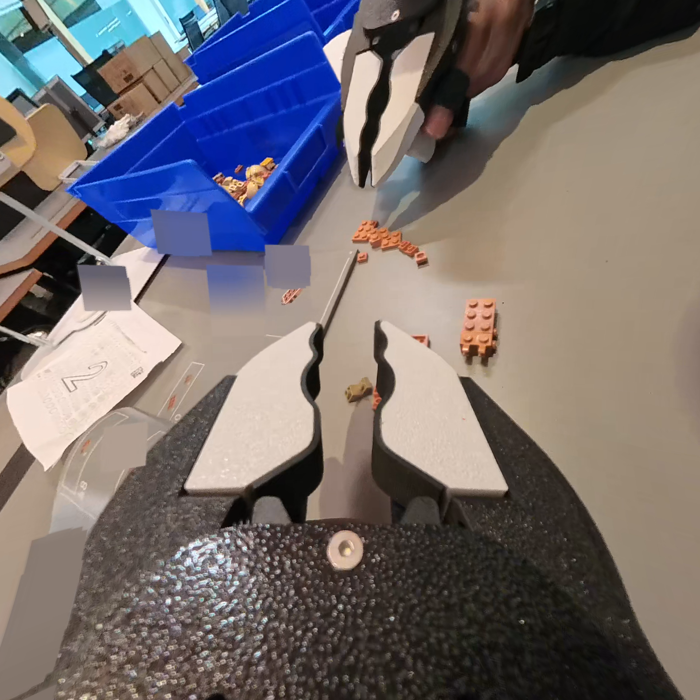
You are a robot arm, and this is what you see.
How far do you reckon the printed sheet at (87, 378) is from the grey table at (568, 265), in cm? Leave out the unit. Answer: 41.8
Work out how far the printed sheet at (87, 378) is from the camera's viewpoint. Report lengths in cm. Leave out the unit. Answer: 29.5
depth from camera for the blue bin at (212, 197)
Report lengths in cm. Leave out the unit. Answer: 25.2
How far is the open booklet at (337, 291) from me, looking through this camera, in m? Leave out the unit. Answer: 0.232
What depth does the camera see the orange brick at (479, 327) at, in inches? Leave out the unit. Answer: 6.5
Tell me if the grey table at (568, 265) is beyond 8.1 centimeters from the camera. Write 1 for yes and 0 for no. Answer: 1
